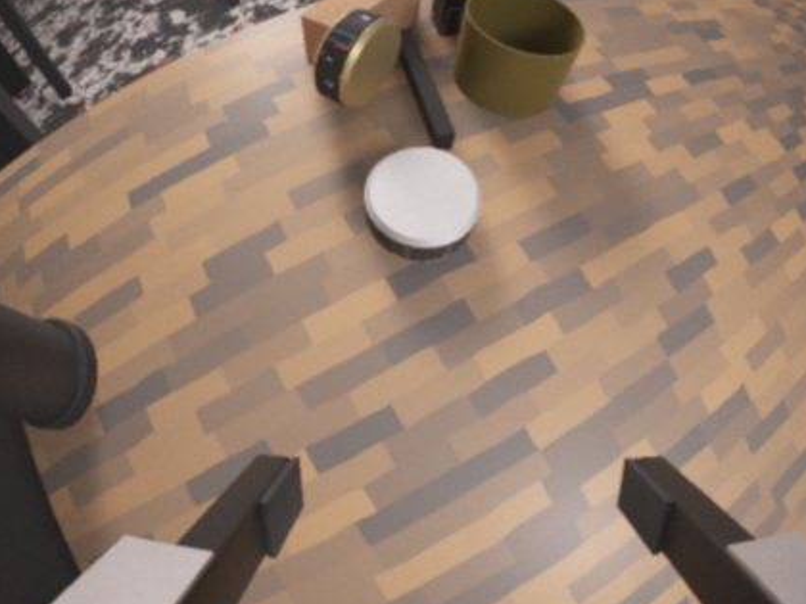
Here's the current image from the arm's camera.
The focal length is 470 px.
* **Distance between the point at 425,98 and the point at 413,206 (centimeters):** 12
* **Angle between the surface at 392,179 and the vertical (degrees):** 90
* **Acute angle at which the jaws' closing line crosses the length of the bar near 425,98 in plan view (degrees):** 73
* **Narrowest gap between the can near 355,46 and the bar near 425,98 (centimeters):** 1
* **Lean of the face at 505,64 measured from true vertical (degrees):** 0
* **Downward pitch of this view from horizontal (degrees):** 72
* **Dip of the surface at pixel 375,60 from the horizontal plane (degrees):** 90
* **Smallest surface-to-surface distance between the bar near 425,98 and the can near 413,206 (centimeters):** 2
